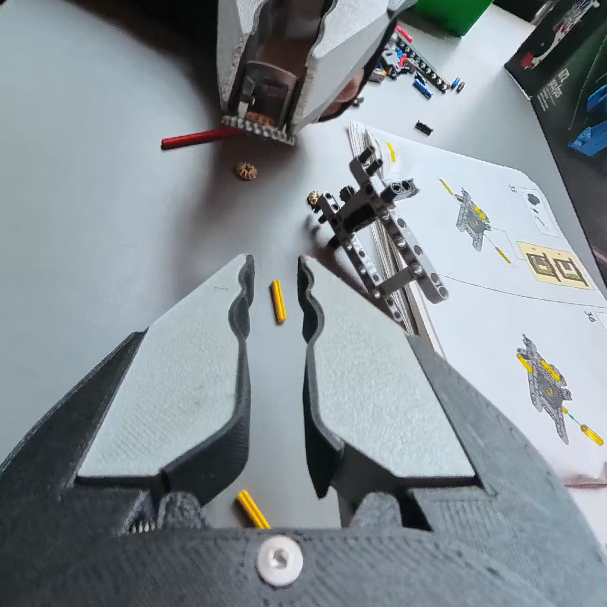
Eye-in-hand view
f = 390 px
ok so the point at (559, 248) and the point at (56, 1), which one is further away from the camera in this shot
The point at (559, 248)
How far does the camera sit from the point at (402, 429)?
74 millimetres
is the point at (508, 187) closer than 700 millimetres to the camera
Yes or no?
Yes
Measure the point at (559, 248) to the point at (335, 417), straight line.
339 millimetres
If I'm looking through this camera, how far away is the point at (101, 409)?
73 millimetres
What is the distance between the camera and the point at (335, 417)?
75 millimetres
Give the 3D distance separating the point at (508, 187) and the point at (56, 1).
381 millimetres
